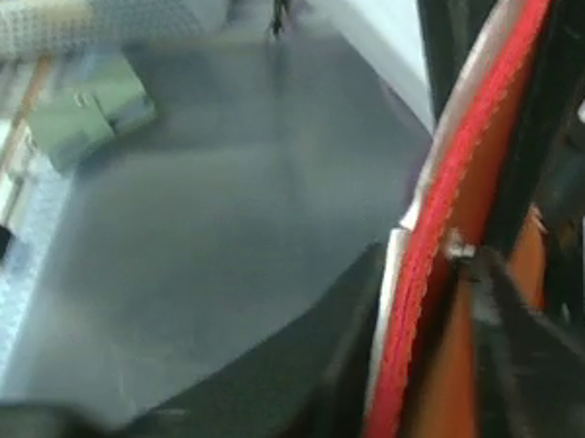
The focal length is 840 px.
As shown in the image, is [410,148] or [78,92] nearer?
[410,148]

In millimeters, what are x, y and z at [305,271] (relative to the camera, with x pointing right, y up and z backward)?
(13, -41, -678)

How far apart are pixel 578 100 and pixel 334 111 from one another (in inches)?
23.90

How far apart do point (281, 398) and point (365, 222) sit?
0.601 metres

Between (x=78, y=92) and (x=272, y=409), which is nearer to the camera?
(x=272, y=409)

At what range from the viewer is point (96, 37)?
0.851m

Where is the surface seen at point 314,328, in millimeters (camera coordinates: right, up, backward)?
(3, -13, -106)

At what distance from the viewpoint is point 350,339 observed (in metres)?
0.101

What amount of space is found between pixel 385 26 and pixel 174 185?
35.3 centimetres

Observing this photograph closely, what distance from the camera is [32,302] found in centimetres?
75.4

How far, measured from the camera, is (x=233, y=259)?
0.707m

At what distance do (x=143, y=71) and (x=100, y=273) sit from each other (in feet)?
0.718

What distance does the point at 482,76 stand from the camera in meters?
0.131

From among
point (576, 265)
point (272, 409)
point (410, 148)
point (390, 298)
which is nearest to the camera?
point (272, 409)

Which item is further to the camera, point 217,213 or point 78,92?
point 78,92

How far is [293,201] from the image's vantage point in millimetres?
716

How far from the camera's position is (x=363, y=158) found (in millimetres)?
716

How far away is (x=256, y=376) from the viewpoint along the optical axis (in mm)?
91

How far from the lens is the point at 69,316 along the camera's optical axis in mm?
735

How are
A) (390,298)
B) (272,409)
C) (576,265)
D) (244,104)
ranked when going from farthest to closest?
(244,104)
(576,265)
(390,298)
(272,409)

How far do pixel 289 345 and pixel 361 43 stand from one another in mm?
392

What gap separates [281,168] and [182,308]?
141 millimetres

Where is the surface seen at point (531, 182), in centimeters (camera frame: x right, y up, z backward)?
(4.4, 0.7, -15.0)
